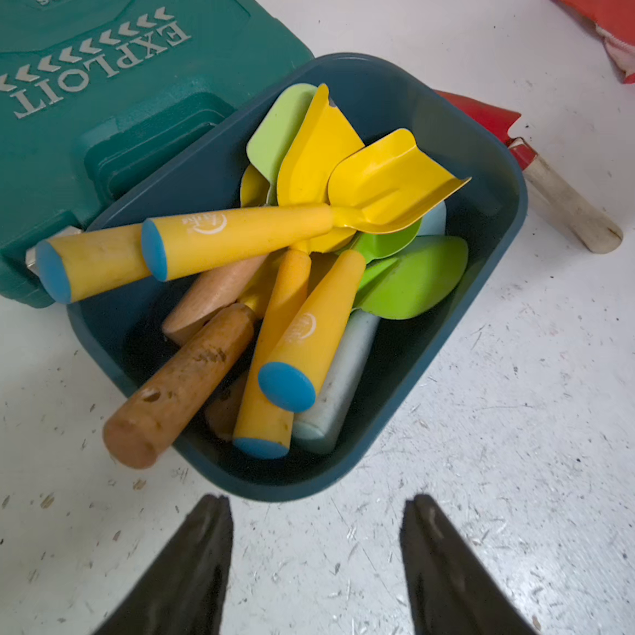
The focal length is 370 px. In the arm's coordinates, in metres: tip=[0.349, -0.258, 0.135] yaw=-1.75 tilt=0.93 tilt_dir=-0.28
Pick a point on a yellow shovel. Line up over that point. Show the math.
Yellow shovel: at (385, 182)
Spot straight below the gripper: (300, 506)
Error right in the image ~ 0.057 m
Error up in the image ~ 0.186 m
Image right, in the arm's axes = (cos(yaw), sin(yaw)) = (cos(-1.75), sin(-1.75)) = (-0.178, -0.984)
Image up, in the arm's axes = (-sin(yaw), cos(yaw)) = (0.984, -0.178)
Move = error right * image right + error up * image up = 0.057 * (-0.178, -0.984) + 0.186 * (0.984, -0.178) = (0.173, -0.089) m
New position = tip + move = (0.349, -0.258) + (0.173, -0.089) = (0.522, -0.347) m
Distance to move = sqrt(0.173**2 + (-0.089)**2) = 0.195 m
Lined up before moving (within 0.02 m)? 0.195 >= 0.02, so no
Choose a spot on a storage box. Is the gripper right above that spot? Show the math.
Storage box: at (498, 165)
Spot straight below the gripper: (300, 506)
Error right in the image ~ 0.121 m
Error up in the image ~ 0.179 m
Image right, in the arm's axes = (cos(yaw), sin(yaw)) = (cos(-1.75), sin(-1.75)) = (-0.178, -0.984)
Image up, in the arm's axes = (-sin(yaw), cos(yaw)) = (0.984, -0.178)
Move = error right * image right + error up * image up = 0.121 * (-0.178, -0.984) + 0.179 * (0.984, -0.178) = (0.155, -0.151) m
New position = tip + move = (0.349, -0.258) + (0.155, -0.151) = (0.504, -0.409) m
Distance to move = sqrt(0.155**2 + (-0.151)**2) = 0.216 m
Lined up (within 0.02 m)? 0.216 >= 0.02, so no
